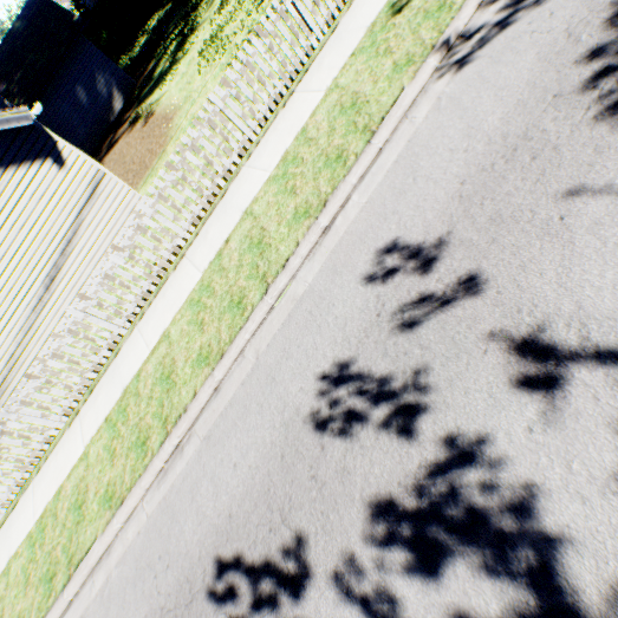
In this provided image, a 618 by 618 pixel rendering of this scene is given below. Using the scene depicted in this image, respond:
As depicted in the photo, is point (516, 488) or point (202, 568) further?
point (202, 568)

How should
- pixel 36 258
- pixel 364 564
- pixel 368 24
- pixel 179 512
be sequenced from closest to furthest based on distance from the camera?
1. pixel 364 564
2. pixel 179 512
3. pixel 368 24
4. pixel 36 258

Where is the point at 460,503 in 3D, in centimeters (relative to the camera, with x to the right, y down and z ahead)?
(117, 152, 306)

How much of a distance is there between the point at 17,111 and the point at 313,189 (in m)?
6.60

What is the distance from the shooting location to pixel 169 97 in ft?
47.9

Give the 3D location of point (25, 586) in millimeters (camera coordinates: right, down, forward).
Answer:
(-4853, 4741, 6217)

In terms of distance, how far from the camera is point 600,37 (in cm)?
401

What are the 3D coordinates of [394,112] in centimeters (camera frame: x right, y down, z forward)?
(118, -276, 536)

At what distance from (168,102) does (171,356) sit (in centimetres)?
1246

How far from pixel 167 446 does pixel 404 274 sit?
4.09 metres

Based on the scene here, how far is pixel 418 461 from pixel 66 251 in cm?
965

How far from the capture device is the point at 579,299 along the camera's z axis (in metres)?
3.15

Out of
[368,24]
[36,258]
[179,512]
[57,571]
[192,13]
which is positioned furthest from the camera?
[192,13]

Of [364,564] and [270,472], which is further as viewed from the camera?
[270,472]

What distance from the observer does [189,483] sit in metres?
4.98

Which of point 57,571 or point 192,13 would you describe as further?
point 192,13

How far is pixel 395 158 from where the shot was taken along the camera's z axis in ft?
16.9

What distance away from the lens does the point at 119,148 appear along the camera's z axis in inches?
654

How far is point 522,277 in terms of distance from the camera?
3.48m

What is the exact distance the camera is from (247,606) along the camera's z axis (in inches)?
148

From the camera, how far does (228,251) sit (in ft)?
21.7

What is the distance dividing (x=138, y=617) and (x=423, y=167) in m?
6.55

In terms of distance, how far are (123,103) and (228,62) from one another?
12944 mm
